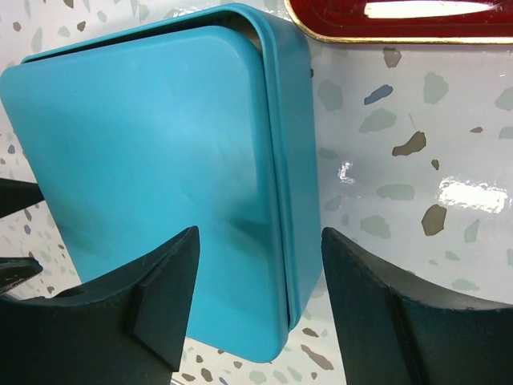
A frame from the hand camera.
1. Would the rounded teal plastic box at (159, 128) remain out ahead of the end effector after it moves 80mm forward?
No.
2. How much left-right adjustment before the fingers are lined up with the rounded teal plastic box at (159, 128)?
Left 51mm.
